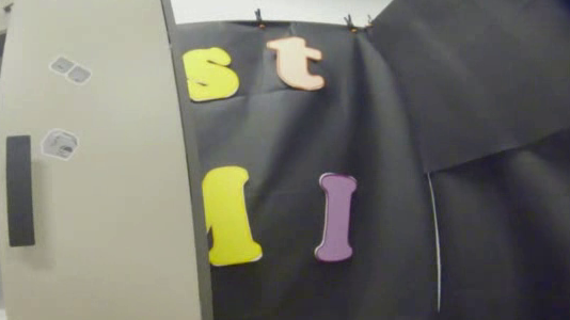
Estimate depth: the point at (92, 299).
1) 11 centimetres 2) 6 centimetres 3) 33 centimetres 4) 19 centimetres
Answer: 3)
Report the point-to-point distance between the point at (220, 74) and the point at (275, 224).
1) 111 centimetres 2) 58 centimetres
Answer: 2)
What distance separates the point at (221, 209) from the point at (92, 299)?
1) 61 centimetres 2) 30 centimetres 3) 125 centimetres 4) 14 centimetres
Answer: 1)
